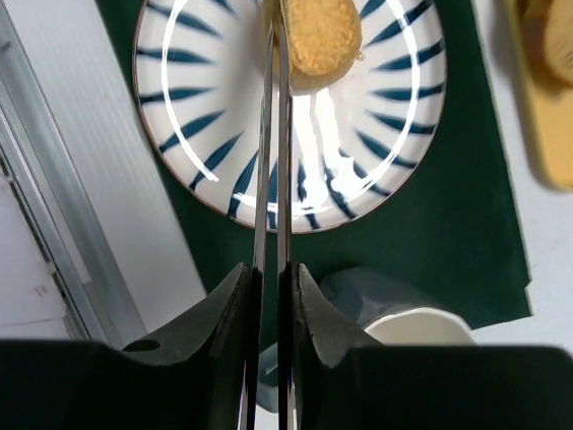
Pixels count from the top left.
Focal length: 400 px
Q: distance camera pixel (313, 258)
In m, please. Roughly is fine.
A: ~0.29 metres.
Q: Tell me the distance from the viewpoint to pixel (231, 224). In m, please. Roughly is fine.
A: ~0.28 metres.
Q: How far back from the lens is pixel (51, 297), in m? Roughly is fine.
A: ~0.27 metres.
